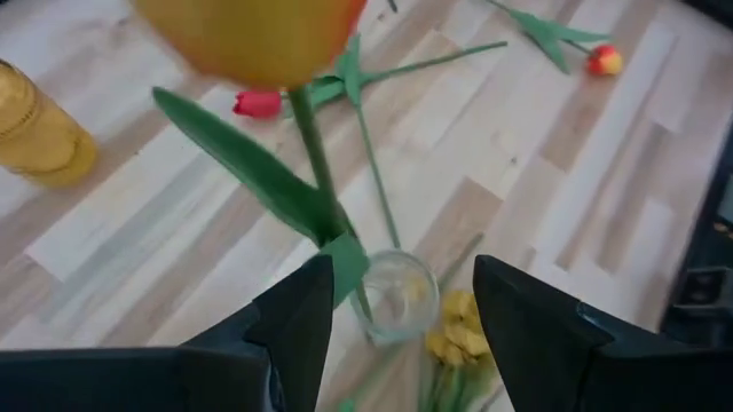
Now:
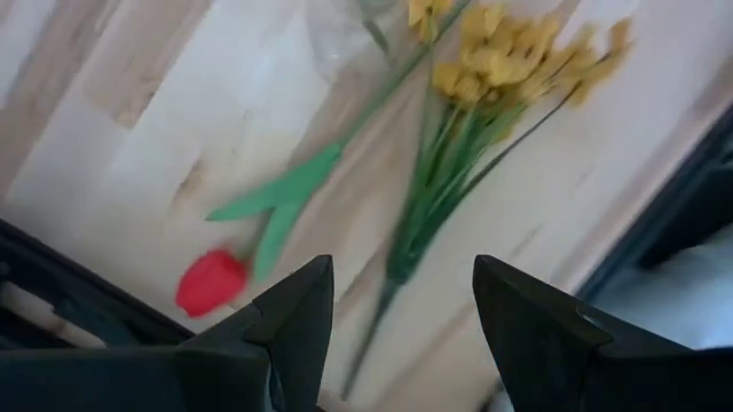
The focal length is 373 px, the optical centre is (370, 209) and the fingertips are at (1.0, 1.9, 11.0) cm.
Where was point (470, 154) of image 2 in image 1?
[461, 404]
